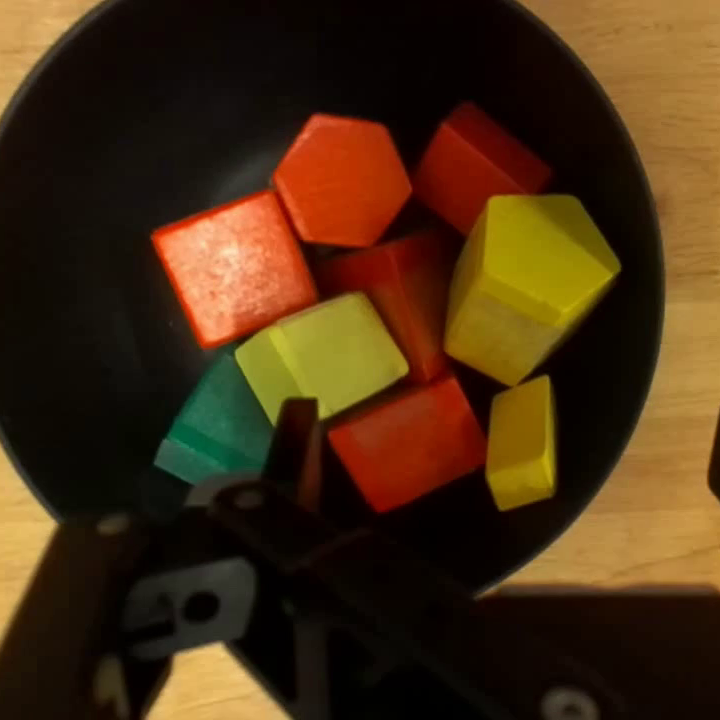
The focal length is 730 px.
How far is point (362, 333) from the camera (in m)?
0.206
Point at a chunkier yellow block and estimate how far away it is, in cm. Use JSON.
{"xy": [533, 274], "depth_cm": 18.5}
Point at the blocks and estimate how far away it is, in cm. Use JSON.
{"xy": [325, 355], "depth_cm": 19.8}
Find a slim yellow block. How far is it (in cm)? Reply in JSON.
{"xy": [521, 442], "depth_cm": 20.0}
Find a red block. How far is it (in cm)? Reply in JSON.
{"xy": [407, 439], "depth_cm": 21.3}
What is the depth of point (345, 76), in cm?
21.4
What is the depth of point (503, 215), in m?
0.192
